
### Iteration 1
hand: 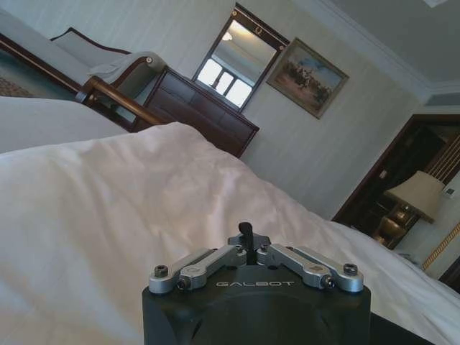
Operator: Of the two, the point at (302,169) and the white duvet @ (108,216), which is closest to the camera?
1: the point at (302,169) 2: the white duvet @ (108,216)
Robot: 2

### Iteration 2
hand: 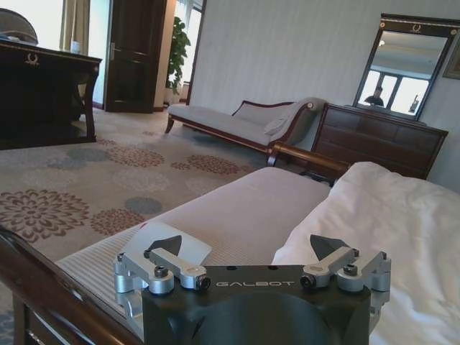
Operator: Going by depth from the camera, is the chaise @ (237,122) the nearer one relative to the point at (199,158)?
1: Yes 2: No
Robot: 2
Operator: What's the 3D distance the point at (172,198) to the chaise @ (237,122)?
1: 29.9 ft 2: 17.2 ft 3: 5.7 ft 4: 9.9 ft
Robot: 3
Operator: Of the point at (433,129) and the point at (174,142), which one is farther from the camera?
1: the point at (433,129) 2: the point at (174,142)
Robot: 2
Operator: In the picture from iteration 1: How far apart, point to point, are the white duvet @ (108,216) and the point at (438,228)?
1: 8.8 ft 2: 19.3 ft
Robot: 1
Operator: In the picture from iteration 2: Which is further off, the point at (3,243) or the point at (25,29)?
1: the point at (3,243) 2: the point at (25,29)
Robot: 2
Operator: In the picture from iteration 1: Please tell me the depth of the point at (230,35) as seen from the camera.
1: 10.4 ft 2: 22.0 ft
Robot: 1
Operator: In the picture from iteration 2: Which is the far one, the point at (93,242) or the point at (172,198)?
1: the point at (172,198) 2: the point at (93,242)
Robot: 1
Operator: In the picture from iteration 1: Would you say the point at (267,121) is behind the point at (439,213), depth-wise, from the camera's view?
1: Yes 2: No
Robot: 1
